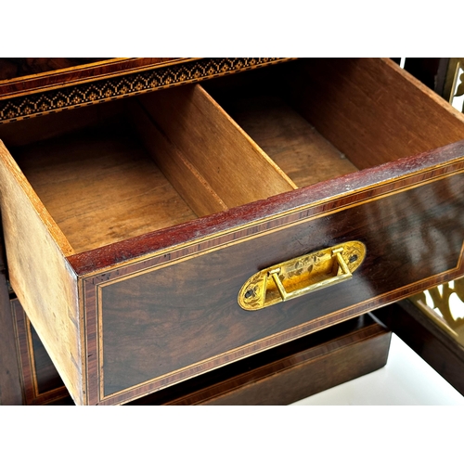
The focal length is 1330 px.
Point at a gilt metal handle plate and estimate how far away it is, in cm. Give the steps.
Location: (302, 276)
Opposite edges: (238, 300), (365, 251)
Size in pixels = √((365 - 238)² + (300 - 251)²) = 136 px
Actual size ≈ 9.0 cm
Depth = focal length × actual size / size in pixels = 1330 × 9.0 / 136 = 88.0 cm
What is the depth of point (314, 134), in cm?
110.2
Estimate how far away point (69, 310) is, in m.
0.825
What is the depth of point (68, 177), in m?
1.027
